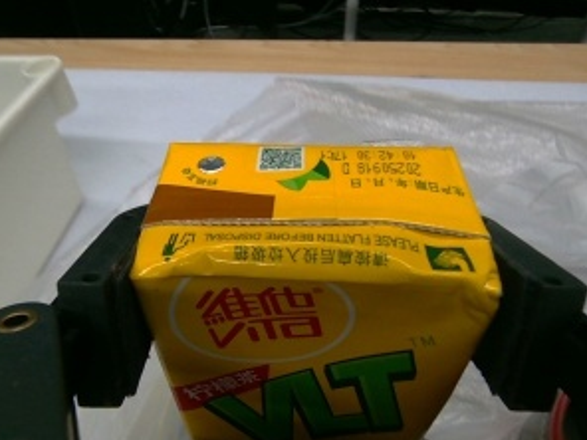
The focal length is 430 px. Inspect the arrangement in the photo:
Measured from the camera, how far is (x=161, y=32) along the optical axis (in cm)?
158.9

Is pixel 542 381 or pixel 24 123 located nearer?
pixel 542 381

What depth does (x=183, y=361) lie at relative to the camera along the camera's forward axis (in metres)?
0.078

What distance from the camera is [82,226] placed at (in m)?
0.235

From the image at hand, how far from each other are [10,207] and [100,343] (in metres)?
0.156

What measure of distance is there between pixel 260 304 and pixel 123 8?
60.82 inches

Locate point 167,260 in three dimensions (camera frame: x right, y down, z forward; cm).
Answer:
(-1.9, 0.6, 6.3)

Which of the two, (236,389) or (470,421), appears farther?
(470,421)

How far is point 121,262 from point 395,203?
0.045 meters

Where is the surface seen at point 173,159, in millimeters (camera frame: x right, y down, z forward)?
(-23, -11, 80)

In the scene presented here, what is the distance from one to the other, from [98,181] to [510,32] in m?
1.836

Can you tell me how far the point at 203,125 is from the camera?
0.971 ft

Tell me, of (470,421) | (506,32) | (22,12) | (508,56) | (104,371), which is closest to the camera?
(104,371)

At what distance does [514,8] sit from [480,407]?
1.848 meters

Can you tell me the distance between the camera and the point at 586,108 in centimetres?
29.2

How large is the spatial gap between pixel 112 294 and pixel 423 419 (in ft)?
0.220

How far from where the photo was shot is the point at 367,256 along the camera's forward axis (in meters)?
0.064

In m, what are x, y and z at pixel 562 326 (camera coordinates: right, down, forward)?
(0.040, 0.016, 0.067)

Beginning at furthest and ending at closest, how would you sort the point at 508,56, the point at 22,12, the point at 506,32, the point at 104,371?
the point at 506,32, the point at 22,12, the point at 508,56, the point at 104,371

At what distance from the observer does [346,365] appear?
0.255 ft

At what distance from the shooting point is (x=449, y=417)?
6.52 inches

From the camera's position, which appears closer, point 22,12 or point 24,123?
point 24,123

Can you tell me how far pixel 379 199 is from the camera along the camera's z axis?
7.2 cm
